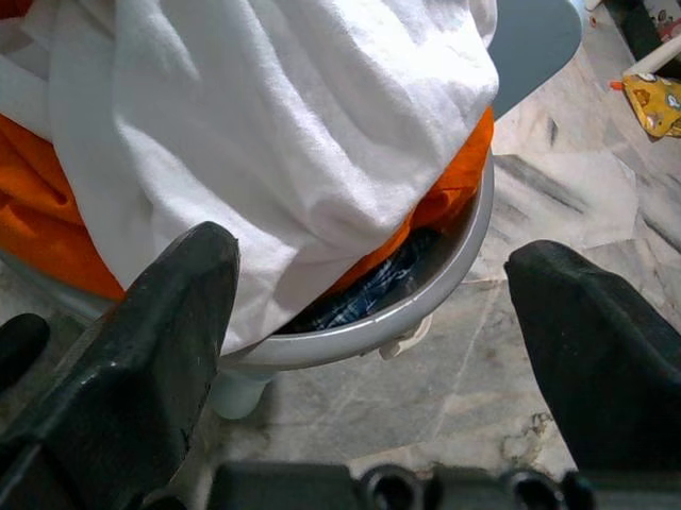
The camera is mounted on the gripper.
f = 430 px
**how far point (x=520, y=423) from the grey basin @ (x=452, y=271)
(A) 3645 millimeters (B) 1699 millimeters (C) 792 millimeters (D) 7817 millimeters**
(C)

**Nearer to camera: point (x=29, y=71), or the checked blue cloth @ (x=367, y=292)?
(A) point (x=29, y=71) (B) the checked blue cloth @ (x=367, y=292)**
(A)

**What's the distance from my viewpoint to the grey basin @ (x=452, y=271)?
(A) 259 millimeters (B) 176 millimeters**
(A)

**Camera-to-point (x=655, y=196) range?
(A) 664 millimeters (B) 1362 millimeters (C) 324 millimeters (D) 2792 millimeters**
(B)

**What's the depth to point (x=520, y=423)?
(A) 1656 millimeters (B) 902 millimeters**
(B)

